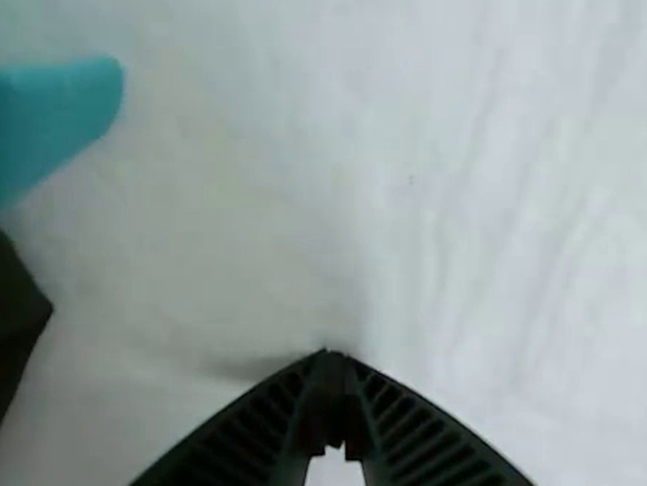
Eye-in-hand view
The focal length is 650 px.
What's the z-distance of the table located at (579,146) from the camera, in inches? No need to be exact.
4 in

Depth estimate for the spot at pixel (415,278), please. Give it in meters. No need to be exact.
0.12 m

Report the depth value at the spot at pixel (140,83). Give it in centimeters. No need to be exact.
11 cm

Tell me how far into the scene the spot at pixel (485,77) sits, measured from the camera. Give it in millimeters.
103 mm

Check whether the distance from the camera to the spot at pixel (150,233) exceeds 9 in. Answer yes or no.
No

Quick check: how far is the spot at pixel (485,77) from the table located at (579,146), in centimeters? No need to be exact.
2 cm

